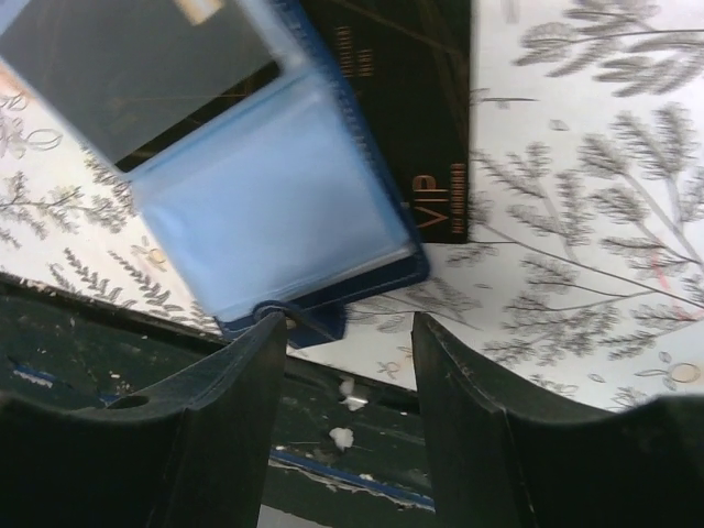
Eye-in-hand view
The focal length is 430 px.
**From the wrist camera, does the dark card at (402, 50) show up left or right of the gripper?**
Right

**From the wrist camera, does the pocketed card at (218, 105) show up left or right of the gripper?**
Left

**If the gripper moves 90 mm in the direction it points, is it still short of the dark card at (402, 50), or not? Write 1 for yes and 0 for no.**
0

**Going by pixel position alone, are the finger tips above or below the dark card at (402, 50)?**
Below

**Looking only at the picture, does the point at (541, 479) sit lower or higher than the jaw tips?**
Lower

